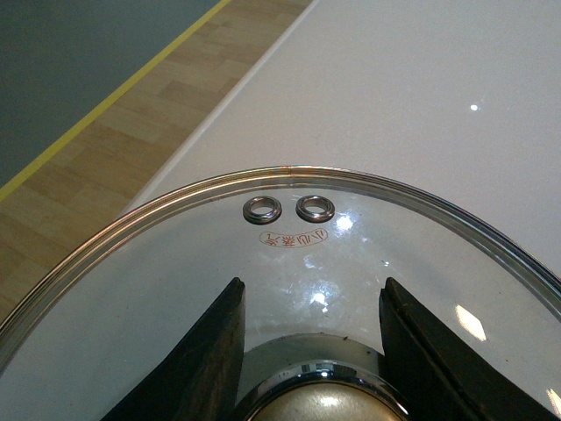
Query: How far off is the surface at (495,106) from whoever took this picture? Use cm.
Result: 30.3
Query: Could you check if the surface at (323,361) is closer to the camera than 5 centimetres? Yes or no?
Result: no
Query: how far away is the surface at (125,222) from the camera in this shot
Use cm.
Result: 15.4
